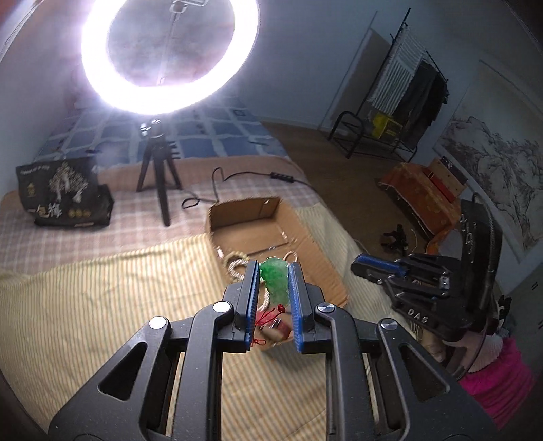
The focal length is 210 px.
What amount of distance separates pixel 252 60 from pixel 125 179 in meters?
1.41

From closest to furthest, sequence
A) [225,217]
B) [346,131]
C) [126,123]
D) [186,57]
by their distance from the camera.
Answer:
[186,57] < [225,217] < [126,123] < [346,131]

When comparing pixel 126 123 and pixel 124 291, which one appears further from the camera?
pixel 126 123

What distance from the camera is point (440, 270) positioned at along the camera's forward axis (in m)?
0.17

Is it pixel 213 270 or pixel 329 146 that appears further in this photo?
pixel 329 146

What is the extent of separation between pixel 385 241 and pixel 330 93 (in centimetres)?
152.5

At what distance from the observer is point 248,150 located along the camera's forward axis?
27.33 inches

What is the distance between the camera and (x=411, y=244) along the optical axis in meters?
1.23

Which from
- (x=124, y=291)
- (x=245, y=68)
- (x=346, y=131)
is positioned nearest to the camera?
(x=124, y=291)

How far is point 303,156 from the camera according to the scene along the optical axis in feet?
5.06

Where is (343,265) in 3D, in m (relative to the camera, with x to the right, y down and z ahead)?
(0.163, 0.118, 0.447)

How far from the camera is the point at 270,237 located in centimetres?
43.3

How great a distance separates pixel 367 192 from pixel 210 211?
4.635 ft

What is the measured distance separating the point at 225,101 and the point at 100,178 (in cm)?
84.5

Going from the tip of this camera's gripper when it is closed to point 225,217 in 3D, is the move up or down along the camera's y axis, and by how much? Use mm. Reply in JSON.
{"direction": "up", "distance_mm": 27}

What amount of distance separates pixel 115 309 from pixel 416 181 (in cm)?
178.4

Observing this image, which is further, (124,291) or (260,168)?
(260,168)

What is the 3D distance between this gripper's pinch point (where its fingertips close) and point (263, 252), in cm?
27.6

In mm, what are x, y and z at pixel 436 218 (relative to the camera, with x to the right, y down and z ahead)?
(1224, 32, 1212)

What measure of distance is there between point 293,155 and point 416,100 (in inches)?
58.87

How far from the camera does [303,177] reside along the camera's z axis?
0.67 metres

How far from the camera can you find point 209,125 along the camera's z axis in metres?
0.76

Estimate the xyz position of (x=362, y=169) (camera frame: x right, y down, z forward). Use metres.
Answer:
(0.819, -0.401, 1.748)

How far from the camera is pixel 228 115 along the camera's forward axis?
0.88m

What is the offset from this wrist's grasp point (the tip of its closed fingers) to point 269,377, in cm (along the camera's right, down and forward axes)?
(-0.3, 21.4, 11.7)

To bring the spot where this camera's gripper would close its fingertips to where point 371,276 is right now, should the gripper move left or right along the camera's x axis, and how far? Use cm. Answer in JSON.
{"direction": "right", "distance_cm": 10.3}

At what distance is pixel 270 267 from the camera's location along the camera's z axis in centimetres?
11.9
